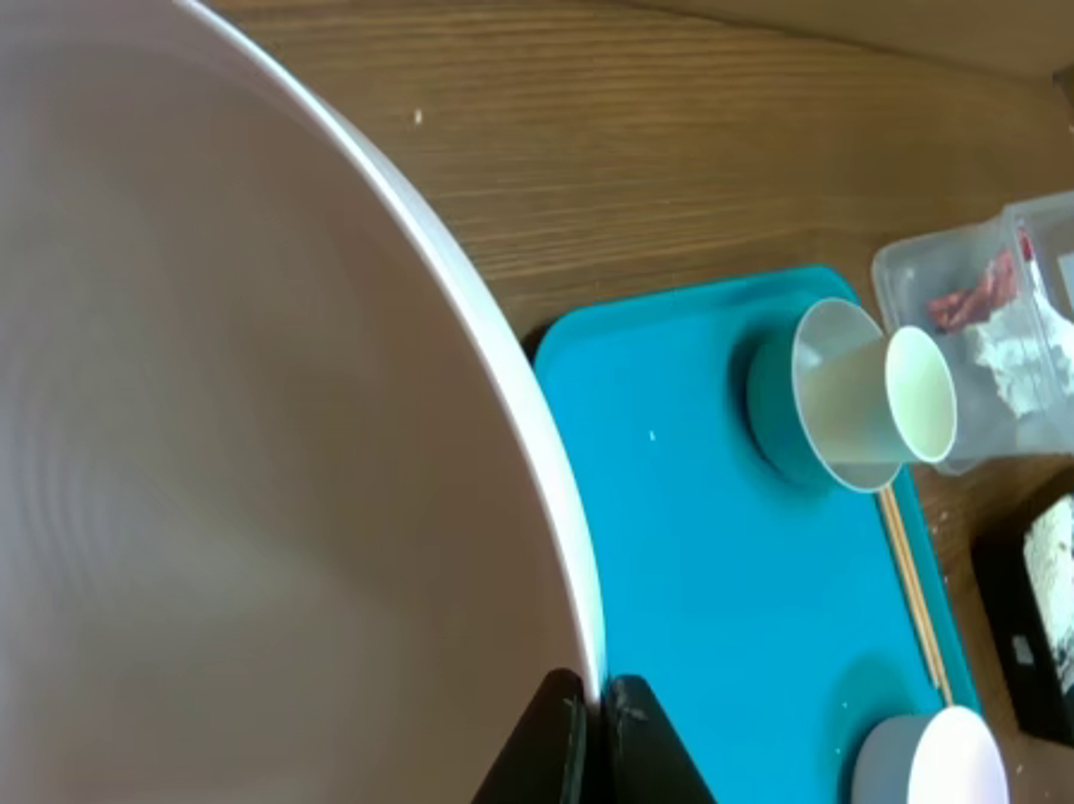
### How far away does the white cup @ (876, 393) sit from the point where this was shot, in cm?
41.7

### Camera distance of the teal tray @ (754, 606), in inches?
17.8

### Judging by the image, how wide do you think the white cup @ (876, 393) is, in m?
0.091

